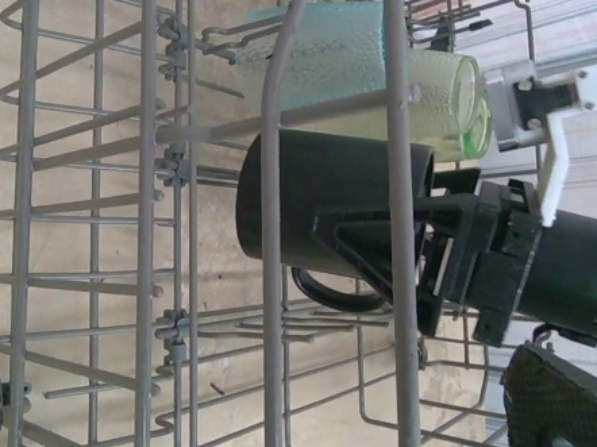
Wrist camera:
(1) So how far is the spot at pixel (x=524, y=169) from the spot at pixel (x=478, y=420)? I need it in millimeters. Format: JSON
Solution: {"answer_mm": 408}
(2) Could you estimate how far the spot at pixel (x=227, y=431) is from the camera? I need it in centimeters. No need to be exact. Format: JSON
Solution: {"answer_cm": 40}
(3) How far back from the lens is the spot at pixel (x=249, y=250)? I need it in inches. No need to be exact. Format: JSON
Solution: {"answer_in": 12}
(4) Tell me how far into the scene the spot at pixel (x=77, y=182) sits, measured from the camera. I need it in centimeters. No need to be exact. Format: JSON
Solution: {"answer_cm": 31}
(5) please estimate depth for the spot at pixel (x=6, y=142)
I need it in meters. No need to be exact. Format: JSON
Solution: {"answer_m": 0.27}
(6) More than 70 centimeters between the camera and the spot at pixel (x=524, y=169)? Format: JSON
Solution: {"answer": true}
